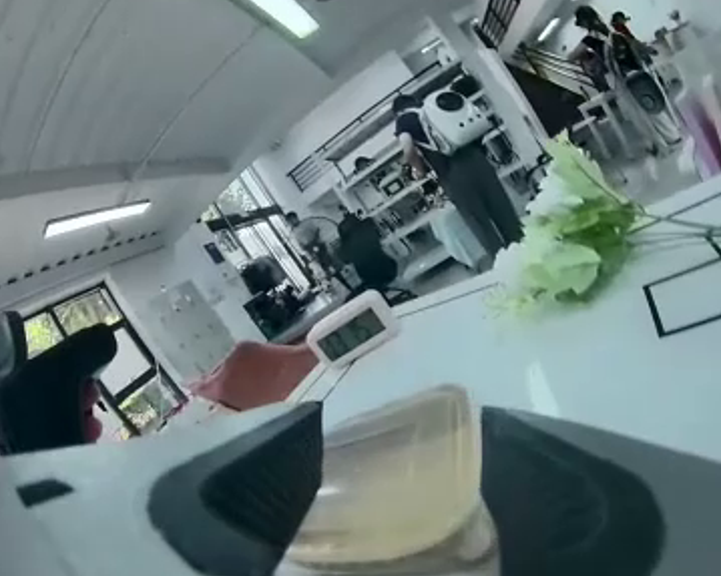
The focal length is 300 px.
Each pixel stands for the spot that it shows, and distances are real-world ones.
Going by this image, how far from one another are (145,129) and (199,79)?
2.229ft

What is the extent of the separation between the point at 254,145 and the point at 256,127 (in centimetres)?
22.9

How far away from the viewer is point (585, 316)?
0.209m

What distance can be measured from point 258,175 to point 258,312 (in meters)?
2.121

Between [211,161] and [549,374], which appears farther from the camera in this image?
[211,161]

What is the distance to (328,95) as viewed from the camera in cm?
321.4

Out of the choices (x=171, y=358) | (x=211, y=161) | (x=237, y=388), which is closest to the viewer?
(x=237, y=388)

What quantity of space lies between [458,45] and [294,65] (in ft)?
5.874

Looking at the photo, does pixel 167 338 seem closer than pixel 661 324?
No

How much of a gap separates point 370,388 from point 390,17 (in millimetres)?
3940

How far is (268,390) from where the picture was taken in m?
1.304

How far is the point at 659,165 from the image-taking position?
1.630 metres

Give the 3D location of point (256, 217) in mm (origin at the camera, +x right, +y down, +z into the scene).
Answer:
(-1510, -986, 4256)

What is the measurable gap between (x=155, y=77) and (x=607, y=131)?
420.8 centimetres

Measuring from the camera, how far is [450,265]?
10.277 feet

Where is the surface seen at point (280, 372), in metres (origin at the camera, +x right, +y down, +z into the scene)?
(-0.355, 0.370, 1.327)

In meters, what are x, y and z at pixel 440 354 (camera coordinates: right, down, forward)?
(0.088, 0.075, 0.329)

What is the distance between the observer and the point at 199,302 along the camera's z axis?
4322 mm

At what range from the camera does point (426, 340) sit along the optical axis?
1.249 feet

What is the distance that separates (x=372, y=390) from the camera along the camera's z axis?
0.364 metres

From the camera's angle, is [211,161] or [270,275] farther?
[270,275]

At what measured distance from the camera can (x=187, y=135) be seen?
2792 millimetres

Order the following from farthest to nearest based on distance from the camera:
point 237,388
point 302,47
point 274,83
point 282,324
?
point 282,324 > point 274,83 > point 302,47 > point 237,388
